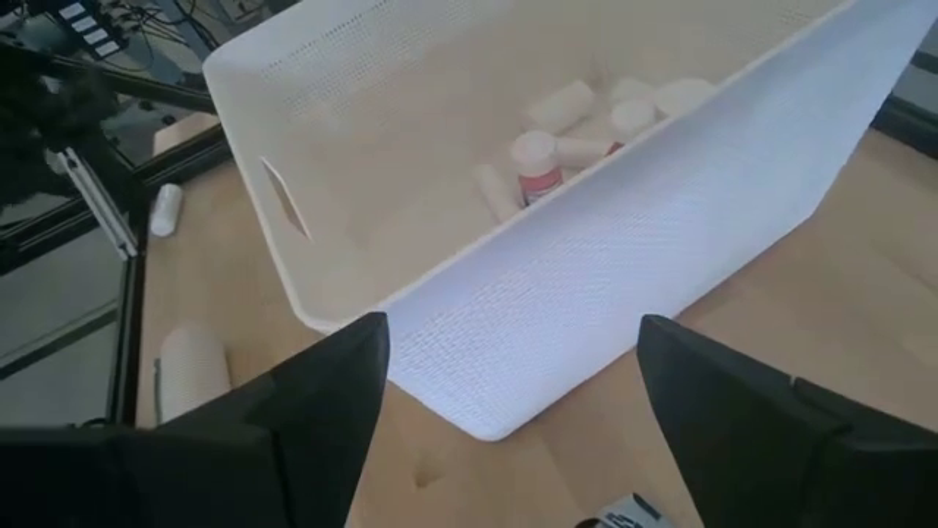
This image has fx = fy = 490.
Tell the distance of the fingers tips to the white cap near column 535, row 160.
31.5 centimetres.
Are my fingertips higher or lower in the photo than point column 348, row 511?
Higher.
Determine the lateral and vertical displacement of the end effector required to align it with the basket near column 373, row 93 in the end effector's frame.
9.9 centimetres left / 4.8 centimetres up.
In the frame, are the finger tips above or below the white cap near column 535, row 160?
Below.
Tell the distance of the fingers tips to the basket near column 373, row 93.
38.2 centimetres.
